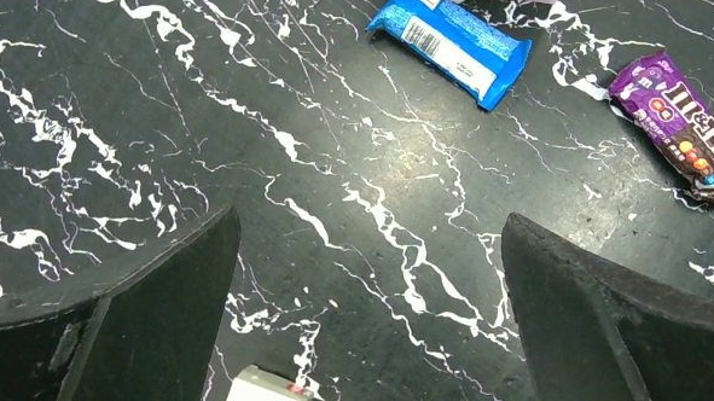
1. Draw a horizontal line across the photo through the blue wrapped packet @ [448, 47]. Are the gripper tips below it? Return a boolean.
True
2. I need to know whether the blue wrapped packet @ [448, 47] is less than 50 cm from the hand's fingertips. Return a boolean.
True
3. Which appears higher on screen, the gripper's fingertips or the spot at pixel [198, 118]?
The spot at pixel [198, 118]
